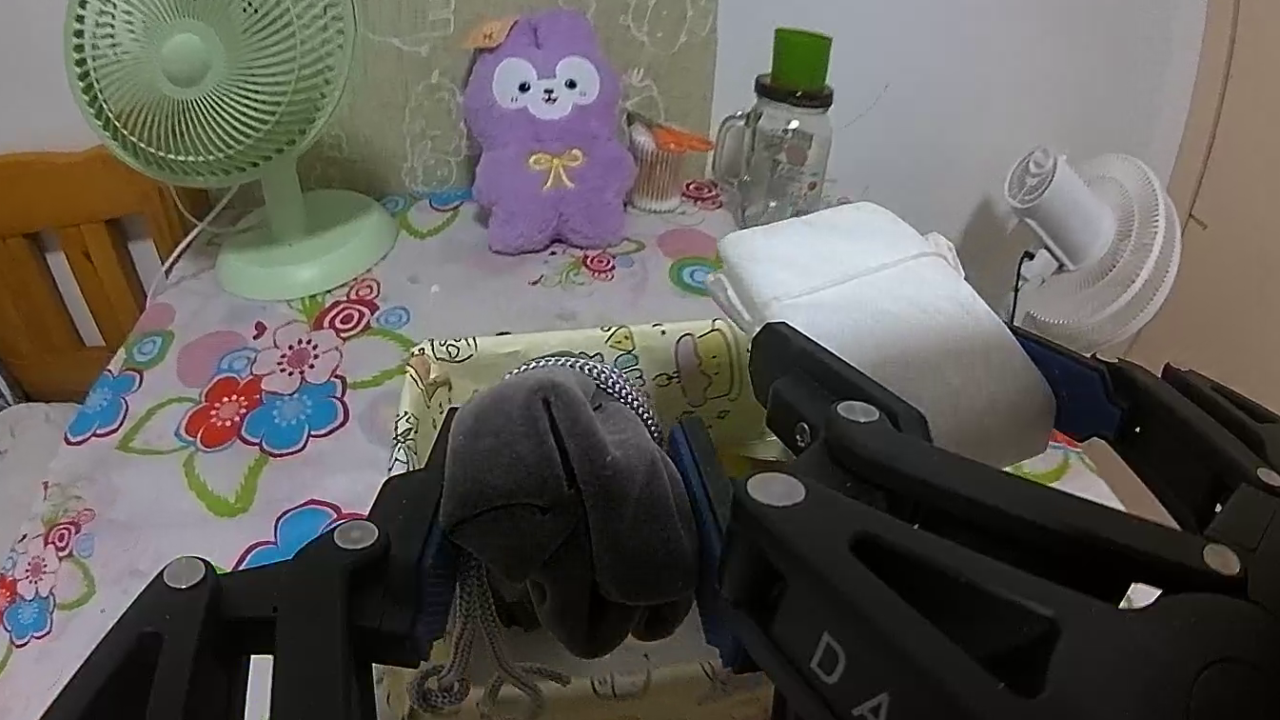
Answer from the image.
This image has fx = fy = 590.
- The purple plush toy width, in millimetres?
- 119 mm
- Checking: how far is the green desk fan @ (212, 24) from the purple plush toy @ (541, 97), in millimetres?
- 266 mm
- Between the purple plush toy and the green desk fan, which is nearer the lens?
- the green desk fan
